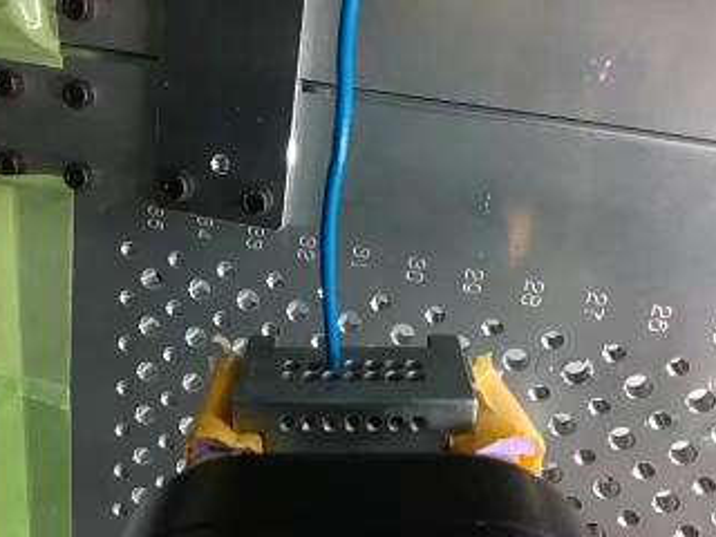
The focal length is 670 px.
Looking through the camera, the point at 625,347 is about 22.6 cm away.
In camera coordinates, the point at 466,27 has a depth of 21.1 cm.
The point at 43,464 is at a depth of 29.8 cm.
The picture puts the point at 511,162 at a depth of 21.8 cm.
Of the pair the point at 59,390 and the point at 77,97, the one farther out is the point at 59,390.
